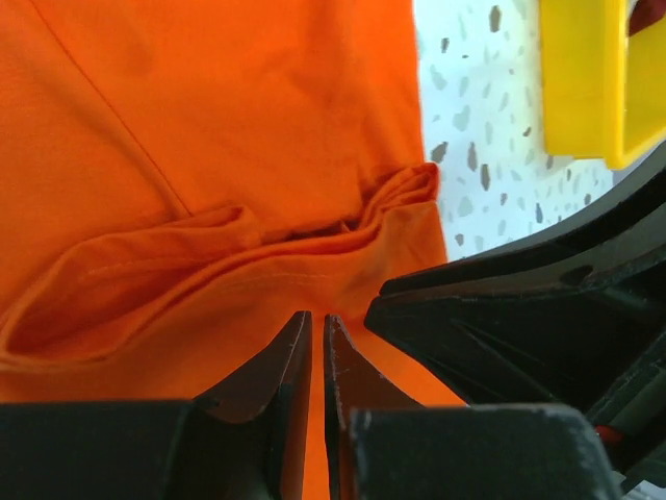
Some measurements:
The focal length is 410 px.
Operator: What's the depth to the spot at (484, 328)? I need it in cm.
Robot: 13.9
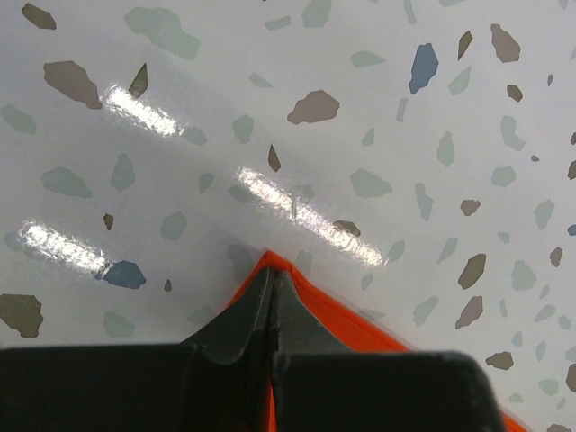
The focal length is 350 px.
Operator: What's the depth to the spot at (288, 160)? I need it in cm.
Robot: 14.7
